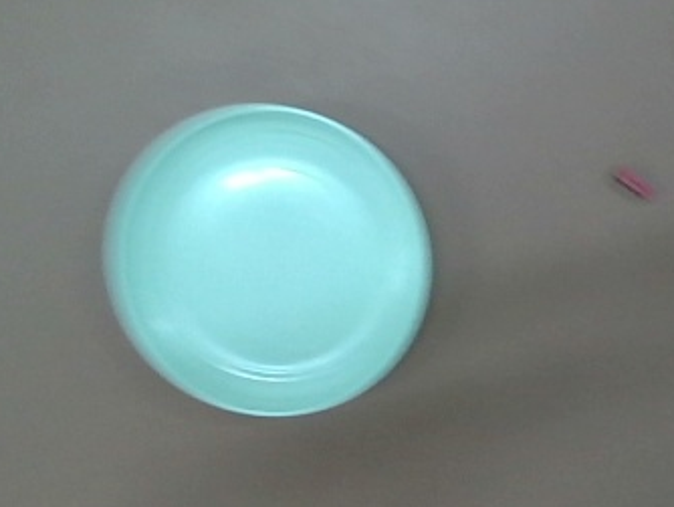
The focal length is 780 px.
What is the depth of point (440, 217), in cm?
51.5
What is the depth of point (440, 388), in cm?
54.0
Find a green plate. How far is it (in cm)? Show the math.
Position in the image: (269, 249)
Opposite edges: (105, 260), (430, 260)
Span in the image = 430 - 105 = 325 px
True span ≈ 20.8 cm
Distance = focal length · true span / span in the image = 780 · 20.8 / 325 = 49.9 cm
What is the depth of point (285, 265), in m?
0.513
